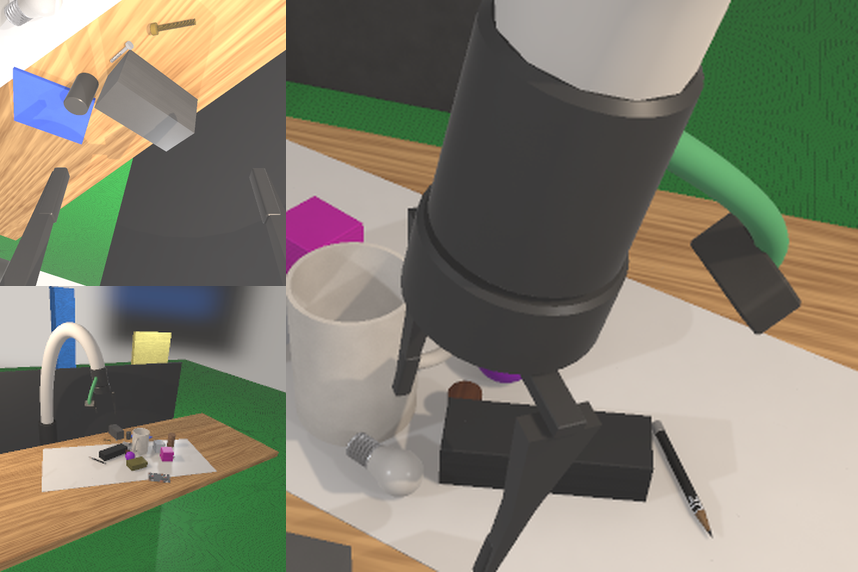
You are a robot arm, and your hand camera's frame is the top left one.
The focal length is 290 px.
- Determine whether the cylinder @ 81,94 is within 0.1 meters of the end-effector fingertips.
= nope
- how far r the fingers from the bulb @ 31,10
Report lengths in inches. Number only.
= 6.4
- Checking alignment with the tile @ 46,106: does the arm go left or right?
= left
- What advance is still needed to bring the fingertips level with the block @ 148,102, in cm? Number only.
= 10.3
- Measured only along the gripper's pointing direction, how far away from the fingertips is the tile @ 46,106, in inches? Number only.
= 6.6
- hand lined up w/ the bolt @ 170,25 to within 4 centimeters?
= yep
